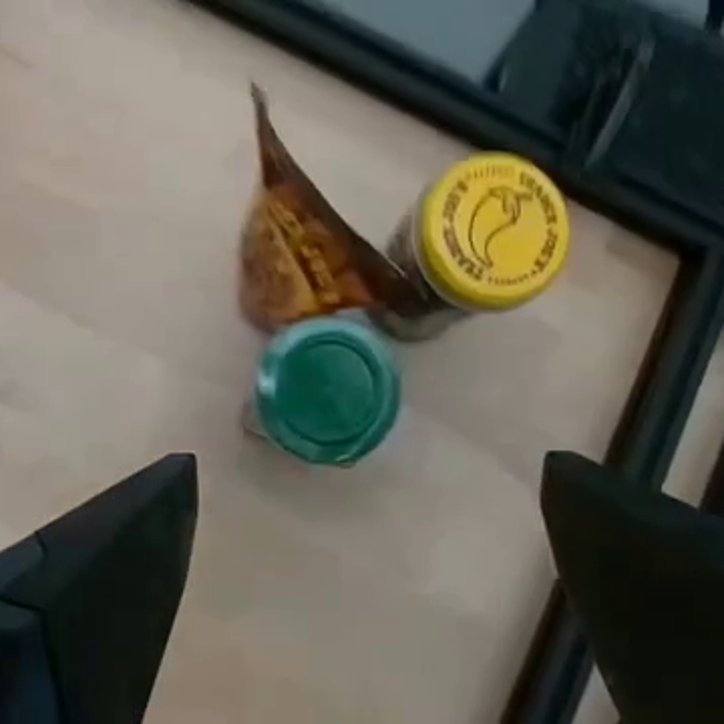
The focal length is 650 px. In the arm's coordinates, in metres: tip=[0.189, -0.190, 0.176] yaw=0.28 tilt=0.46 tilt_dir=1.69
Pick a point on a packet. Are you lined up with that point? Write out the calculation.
Packet: pixel (314, 270)
Where the gripper would land: (327, 454)
Offset right in the image ≈ -0.003 m
Offset up in the image ≈ 0.057 m
Image right, in the arm's axes = (cos(yaw), sin(yaw)) = (cos(0.28), sin(0.28)) = (0.961, 0.276)
Image up, in the arm's axes = (-sin(yaw), cos(yaw)) = (-0.276, 0.961)
Move = offset right × image right + offset up × image up = -0.003 × (0.961, 0.276) + 0.057 × (-0.276, 0.961) = (-0.019, 0.054) m
New position = tip + move = (0.189, -0.190) + (-0.019, 0.054) = (0.170, -0.136) m
Length of the move = √((-0.019)² + 0.054²) = 0.057 m
Lined up (within 0.02 m)? 0.057 ≥ 0.02, so no
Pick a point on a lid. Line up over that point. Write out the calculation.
Lid: pixel (493, 214)
Where the gripper would land: (327, 454)
Offset right in the image ≈ 0.051 m
Offset up in the image ≈ 0.074 m
Image right, in the arm's axes = (cos(yaw), sin(yaw)) = (cos(0.28), sin(0.28)) = (0.961, 0.276)
Image up, in the arm's axes = (-sin(yaw), cos(yaw)) = (-0.276, 0.961)
Move = offset right × image right + offset up × image up = 0.051 × (0.961, 0.276) + 0.074 × (-0.276, 0.961) = (0.029, 0.085) m
New position = tip + move = (0.189, -0.190) + (0.029, 0.085) = (0.218, -0.105) m
Length of the move = √(0.029² + 0.085²) = 0.090 m
Lined up before moving (within 0.02 m)? 0.090 ≥ 0.02, so no
